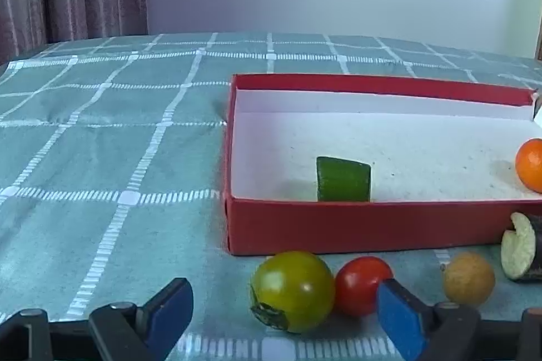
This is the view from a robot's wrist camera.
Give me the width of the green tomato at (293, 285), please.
3.3 centimetres
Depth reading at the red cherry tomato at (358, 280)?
16.8 centimetres
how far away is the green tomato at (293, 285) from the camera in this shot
15.3 centimetres
